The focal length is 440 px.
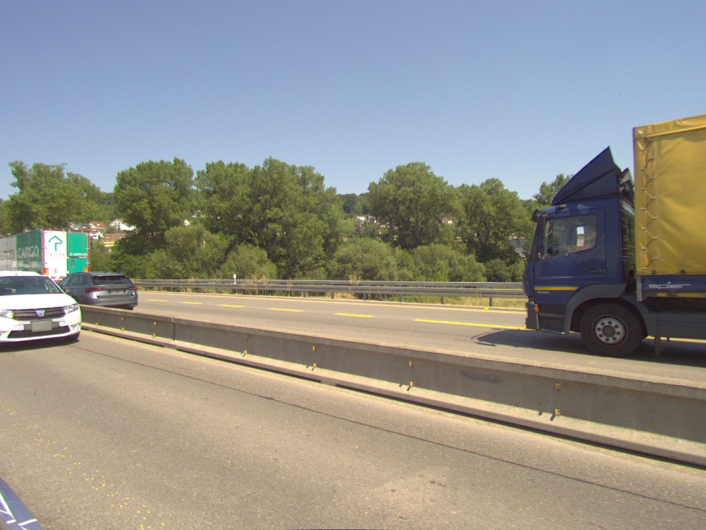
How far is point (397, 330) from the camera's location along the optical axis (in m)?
10.2

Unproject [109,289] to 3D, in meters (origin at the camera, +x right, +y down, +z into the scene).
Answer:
(-7.54, 0.72, 13.43)

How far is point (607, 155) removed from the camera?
730 cm

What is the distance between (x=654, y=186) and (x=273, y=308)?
1258cm

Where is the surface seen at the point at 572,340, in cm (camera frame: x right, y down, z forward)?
(402, 135, 819)

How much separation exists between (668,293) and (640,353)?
1.18m

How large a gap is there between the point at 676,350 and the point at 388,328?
17.8 ft

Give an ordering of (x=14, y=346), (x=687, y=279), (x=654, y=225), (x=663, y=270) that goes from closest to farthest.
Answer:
1. (x=687, y=279)
2. (x=654, y=225)
3. (x=663, y=270)
4. (x=14, y=346)

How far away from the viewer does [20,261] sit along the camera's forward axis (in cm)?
2858

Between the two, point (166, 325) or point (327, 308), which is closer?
point (166, 325)

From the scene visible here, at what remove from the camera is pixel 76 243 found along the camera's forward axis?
88.1 feet

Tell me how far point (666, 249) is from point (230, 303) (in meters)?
15.7

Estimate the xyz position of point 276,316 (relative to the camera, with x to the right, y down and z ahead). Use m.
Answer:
(-2.37, 1.53, 13.44)

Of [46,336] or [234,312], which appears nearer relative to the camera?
[46,336]

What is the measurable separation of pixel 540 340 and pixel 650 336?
197 centimetres

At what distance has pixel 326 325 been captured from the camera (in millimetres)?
11167

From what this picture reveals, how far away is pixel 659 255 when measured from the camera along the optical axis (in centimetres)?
707

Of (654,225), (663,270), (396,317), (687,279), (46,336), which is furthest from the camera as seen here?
(396,317)

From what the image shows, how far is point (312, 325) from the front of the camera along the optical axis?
11297 mm

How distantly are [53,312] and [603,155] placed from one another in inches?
463

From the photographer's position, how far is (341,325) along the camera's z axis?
11133 mm

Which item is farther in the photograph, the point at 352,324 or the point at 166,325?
the point at 352,324

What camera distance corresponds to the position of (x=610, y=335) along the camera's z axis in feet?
23.8
